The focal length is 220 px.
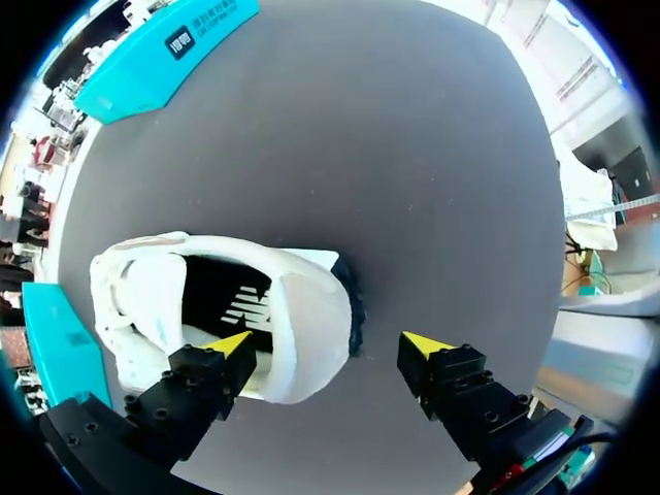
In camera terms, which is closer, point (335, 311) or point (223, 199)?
point (335, 311)

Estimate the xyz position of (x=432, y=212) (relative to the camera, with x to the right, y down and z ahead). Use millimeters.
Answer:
(96, -37, 183)

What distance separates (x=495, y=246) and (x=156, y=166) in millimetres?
411

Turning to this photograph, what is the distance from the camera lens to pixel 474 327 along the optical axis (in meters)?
0.17

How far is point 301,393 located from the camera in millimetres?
66

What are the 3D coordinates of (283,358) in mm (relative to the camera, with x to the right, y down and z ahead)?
(-15, 35, 65)

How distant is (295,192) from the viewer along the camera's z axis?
0.620 ft

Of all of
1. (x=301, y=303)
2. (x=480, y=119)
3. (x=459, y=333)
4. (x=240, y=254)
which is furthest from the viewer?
(x=480, y=119)

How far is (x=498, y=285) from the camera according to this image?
0.17m

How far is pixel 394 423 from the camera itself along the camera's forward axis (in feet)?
0.53

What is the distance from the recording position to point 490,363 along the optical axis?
0.16 metres

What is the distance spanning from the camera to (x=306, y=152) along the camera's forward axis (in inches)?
7.61

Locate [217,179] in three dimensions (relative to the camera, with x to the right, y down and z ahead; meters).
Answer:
(-0.113, -0.075, 0.194)

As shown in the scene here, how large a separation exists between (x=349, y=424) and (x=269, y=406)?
80 millimetres

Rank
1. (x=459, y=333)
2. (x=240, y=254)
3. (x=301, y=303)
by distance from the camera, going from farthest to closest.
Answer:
1. (x=459, y=333)
2. (x=240, y=254)
3. (x=301, y=303)

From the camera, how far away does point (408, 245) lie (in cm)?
18.0

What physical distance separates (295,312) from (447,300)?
0.16m

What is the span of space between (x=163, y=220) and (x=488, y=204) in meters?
0.35

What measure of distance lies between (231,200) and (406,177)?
0.17m

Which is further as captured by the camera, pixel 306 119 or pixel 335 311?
pixel 306 119

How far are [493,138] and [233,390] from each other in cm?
34.2

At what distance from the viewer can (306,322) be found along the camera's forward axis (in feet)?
0.24

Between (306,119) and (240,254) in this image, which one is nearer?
(240,254)
